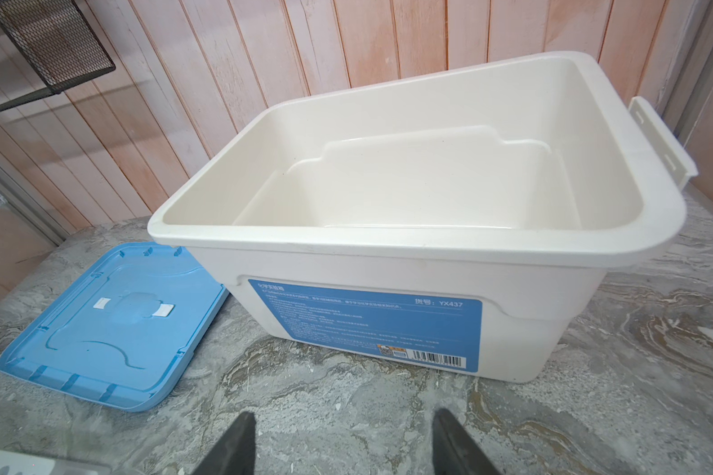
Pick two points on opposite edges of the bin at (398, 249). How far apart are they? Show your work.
Real span: about 31.1 cm
Edges: (326, 94), (560, 335)
Span in the image = sqrt((560 - 326)^2 + (335 - 94)^2) = 336 px
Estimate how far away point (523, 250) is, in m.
0.129
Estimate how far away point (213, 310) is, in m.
0.388
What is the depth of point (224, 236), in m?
0.200
